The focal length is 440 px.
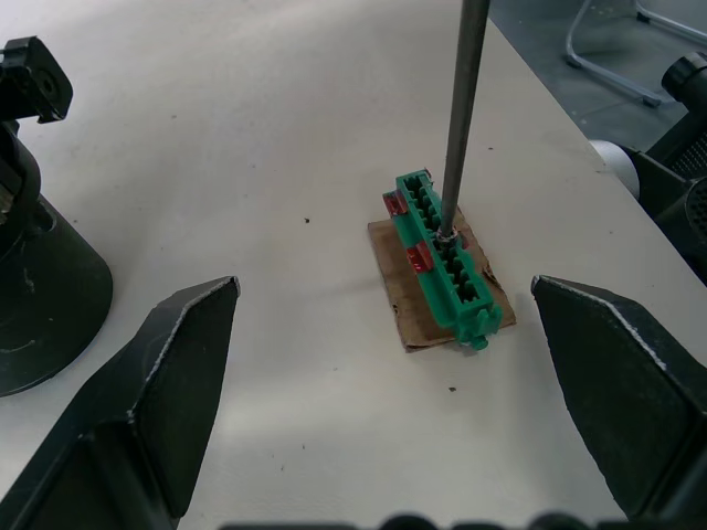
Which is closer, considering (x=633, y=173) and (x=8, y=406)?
(x=8, y=406)

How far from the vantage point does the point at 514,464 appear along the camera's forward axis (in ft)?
0.287

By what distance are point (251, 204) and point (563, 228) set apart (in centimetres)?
9.2

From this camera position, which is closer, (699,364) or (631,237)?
(699,364)

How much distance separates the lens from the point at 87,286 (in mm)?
106

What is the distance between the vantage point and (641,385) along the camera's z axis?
0.064m

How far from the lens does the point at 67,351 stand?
0.103 m

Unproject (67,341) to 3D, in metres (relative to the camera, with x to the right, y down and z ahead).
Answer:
(-0.068, 0.019, 0.102)

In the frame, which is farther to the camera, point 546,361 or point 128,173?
point 128,173

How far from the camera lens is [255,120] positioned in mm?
160

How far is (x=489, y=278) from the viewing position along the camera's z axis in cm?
10.7

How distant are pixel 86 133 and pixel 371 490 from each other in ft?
0.542

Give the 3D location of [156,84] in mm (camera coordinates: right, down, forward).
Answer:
(-83, -76, 181)

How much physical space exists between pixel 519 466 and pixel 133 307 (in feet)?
0.341

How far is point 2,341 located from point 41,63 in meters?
0.058

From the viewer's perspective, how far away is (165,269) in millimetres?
124

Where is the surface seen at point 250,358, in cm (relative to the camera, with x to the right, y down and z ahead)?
(-2.5, 2.3, 10.7)

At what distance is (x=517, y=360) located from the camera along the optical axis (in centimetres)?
10.0

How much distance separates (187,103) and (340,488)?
15.2cm

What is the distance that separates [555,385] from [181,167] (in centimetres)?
13.2

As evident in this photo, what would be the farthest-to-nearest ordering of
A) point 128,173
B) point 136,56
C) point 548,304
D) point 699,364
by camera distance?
1. point 136,56
2. point 128,173
3. point 548,304
4. point 699,364

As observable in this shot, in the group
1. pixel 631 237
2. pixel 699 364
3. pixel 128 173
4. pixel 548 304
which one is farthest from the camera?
pixel 128 173

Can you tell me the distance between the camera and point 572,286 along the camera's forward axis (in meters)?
0.084
